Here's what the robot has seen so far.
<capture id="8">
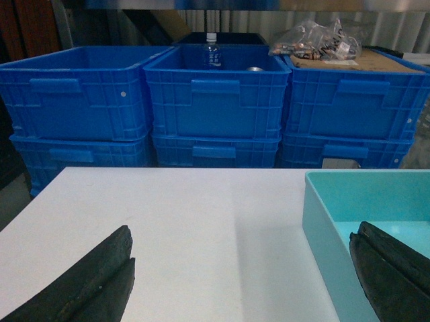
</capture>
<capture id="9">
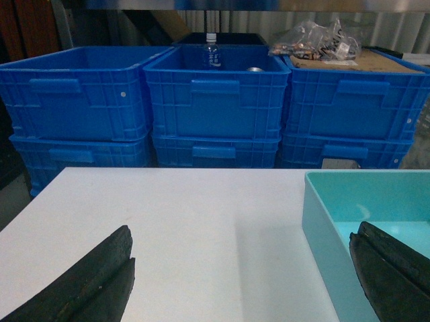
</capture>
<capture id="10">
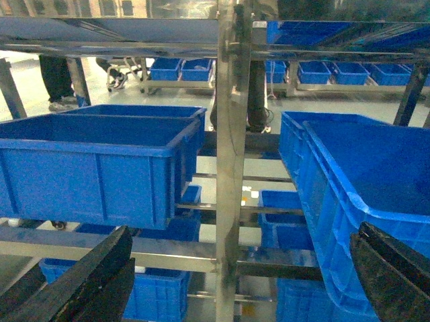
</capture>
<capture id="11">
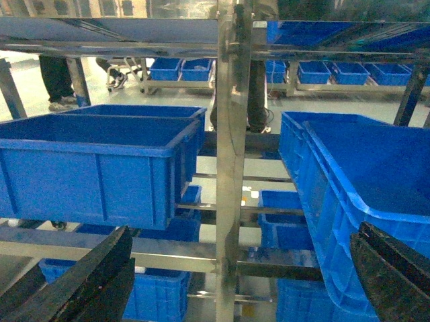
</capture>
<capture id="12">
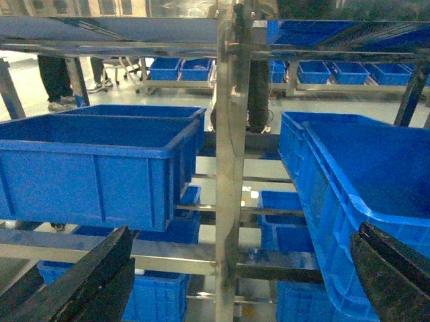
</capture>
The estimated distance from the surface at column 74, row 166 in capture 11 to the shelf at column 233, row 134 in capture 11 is 0.319m.
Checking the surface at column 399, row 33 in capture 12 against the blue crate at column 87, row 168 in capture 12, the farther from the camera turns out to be the blue crate at column 87, row 168 in capture 12.
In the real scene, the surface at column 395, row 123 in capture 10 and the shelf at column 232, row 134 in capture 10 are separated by 0.993m, point to point.
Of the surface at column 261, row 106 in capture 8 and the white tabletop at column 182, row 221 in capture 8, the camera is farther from the surface at column 261, row 106 in capture 8.
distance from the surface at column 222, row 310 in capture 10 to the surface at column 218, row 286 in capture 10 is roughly 0.063m
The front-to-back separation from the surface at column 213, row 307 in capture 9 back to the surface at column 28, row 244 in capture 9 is 0.090m.
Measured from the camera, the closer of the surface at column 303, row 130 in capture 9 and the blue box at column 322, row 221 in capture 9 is the blue box at column 322, row 221 in capture 9.
